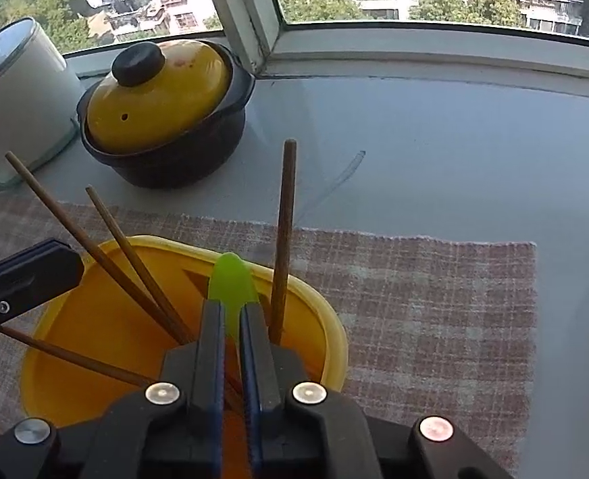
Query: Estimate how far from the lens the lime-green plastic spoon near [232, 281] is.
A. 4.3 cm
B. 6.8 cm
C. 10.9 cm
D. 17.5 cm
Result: D
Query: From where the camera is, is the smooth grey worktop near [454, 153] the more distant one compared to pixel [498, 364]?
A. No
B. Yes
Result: B
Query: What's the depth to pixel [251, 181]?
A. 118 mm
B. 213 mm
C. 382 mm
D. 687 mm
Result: C
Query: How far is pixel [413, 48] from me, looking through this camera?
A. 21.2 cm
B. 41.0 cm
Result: B
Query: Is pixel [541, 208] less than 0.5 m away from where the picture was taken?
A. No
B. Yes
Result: B
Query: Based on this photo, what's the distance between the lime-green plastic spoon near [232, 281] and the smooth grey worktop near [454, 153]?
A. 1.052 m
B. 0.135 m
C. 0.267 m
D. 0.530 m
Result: C
